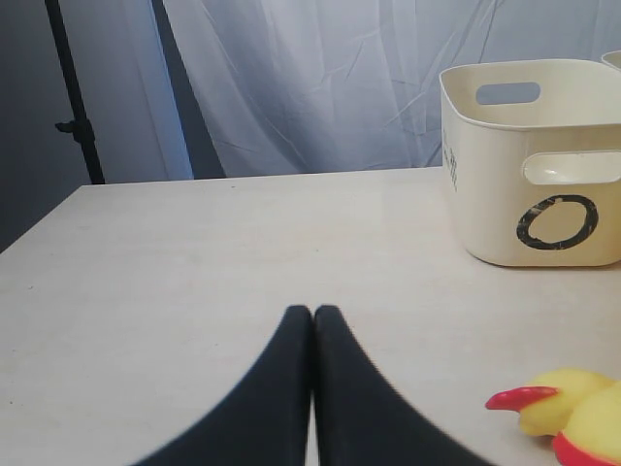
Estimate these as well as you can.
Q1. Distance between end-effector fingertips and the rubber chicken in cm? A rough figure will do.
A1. The rubber chicken is 22 centimeters away.

